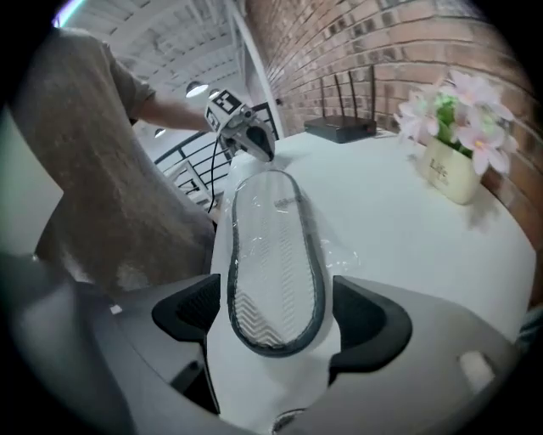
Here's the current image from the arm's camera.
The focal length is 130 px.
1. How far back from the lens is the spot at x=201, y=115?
25.8 cm.
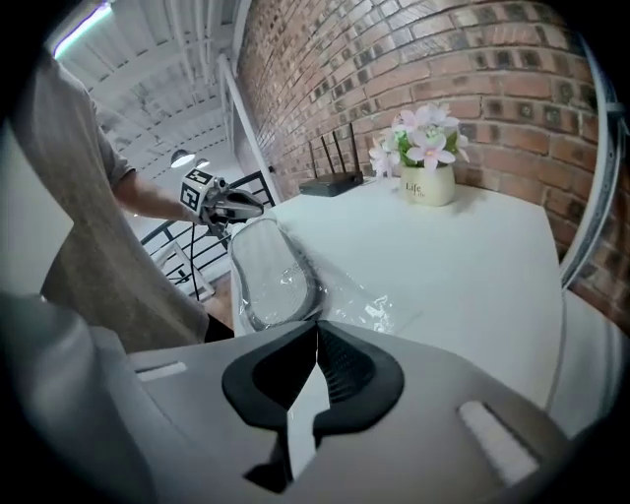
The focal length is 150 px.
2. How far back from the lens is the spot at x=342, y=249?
24.1 cm.
